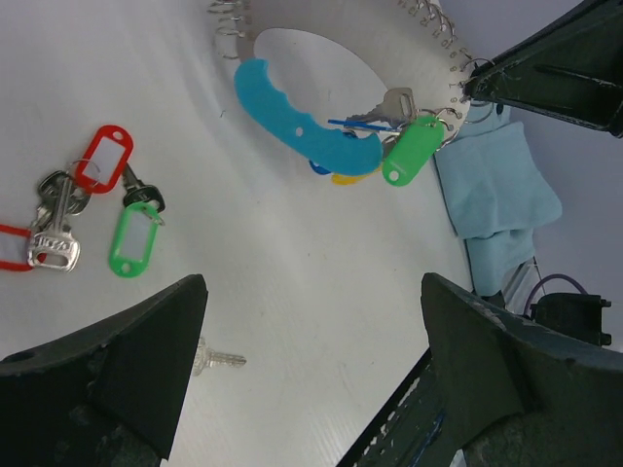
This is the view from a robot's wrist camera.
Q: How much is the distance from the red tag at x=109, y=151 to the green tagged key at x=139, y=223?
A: 0.047 meters
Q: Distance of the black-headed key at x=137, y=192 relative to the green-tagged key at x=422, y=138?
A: I'd say 0.185 meters.
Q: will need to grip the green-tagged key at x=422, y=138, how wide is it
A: About 0.022 meters, judging by the image.
